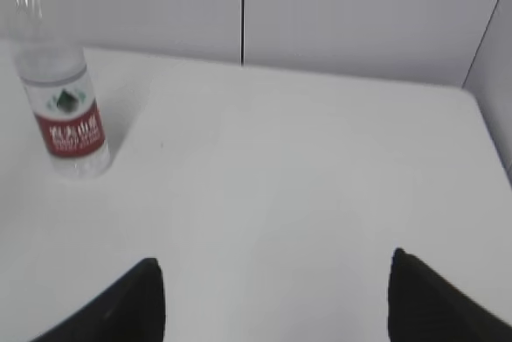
In this photo, is the label on the right or the left side of the gripper? Left
hey, is the bottle to the right of the gripper right now? True or false? False
